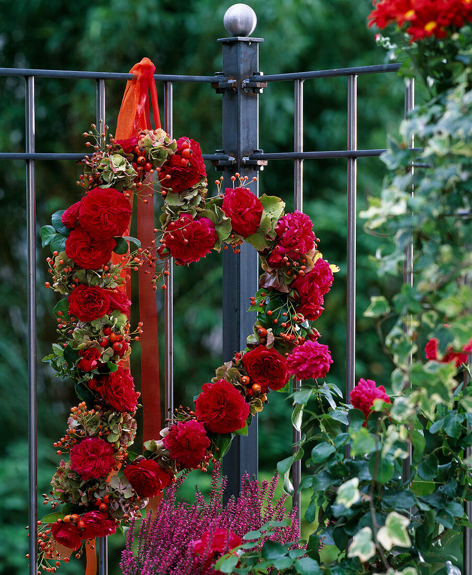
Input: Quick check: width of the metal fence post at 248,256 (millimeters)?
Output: Around 52 mm across.
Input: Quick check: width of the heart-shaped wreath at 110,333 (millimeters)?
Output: Around 431 mm across.
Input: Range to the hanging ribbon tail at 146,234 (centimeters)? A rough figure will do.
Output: I'd estimate 159 cm.
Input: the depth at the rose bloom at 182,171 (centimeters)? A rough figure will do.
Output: Close to 150 cm.
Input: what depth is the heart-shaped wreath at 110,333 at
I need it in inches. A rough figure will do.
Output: That's 58 in.
